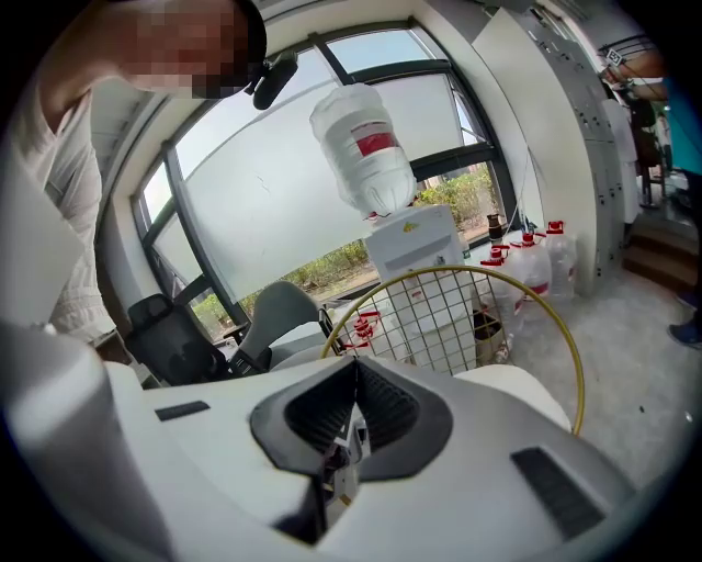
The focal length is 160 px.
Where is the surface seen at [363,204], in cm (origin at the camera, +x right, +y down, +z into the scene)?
(3.4, -24.6, 52.8)

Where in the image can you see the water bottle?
(361,148)

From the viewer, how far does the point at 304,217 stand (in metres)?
1.14

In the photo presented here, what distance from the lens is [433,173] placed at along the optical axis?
0.97 meters

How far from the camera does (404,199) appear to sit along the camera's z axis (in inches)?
20.55

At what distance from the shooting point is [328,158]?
0.51m

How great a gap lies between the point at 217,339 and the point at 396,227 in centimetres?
230.7

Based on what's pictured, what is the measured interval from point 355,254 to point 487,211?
4.058 ft

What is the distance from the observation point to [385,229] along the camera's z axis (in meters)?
0.48

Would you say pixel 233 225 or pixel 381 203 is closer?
pixel 381 203

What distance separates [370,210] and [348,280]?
0.87 metres

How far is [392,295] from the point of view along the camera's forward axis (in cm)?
39.5

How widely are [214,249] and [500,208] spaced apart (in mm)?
2575

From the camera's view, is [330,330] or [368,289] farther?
[368,289]

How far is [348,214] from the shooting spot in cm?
113.0

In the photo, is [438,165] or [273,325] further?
[438,165]

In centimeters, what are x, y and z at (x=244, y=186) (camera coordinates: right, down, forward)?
(-85.4, -72.0, 105.9)

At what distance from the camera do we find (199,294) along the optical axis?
53.70 inches
